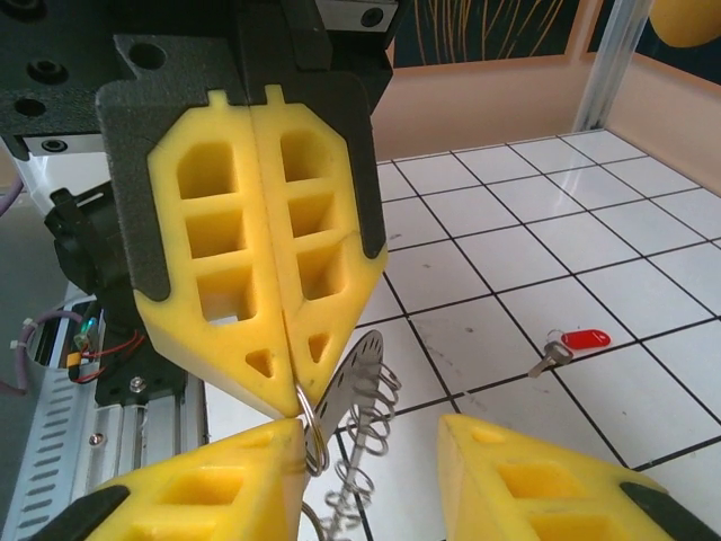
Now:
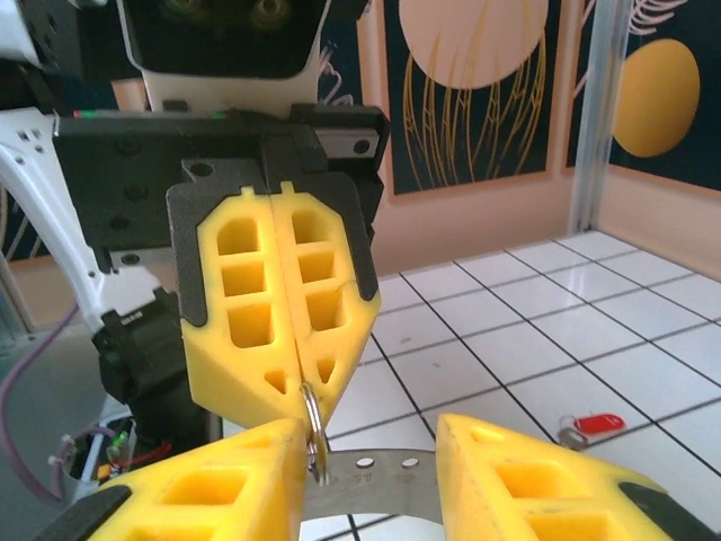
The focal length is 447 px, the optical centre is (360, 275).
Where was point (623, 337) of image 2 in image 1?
[619, 251]
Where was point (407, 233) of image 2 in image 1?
[403, 115]
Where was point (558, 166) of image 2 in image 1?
[578, 50]
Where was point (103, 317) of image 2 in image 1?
[52, 197]
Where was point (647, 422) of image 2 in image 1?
[632, 340]
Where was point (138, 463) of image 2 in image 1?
[109, 354]
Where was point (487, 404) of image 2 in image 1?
[476, 311]
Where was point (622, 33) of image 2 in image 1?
out of view
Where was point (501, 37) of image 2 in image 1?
out of view
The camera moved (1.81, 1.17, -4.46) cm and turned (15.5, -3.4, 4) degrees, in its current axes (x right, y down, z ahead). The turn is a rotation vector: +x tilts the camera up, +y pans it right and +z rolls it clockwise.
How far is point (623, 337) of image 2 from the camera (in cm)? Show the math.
In image 1: (619, 251)
Lens distortion: small
With the camera's turn undone = (619, 251) rotated by (-15.5, 3.4, -4) degrees = (663, 355)
Parallax in x = 663 − 623 = 40 px
Pixels from centre = 663 − 360 = 303 px
Depth = (focal length × move right − pixels from centre × move ahead) ÷ parallax = (447 × 1.81 − 303 × (-4.46)) ÷ 40 = (809.07 − (-1351.38)) ÷ 40 = 2160.45 ÷ 40 = 54.0 cm
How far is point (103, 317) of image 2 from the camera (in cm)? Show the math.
In image 1: (52, 197)
Lens distortion: small
With the camera's turn undone = (52, 197) rotated by (-15.5, 3.4, -4) degrees = (90, 339)
Parallax in y = 339 − 317 = 22 px
Pixels from centre = 339 − 275 = 64 px
Depth = (focal length × move down − pixels from centre × move ahead) ÷ parallax = (447 × 1.17 − 64 × (-4.46)) ÷ 22 = (522.99 − (-285.44)) ÷ 22 = 808.43 ÷ 22 = 36.7 cm
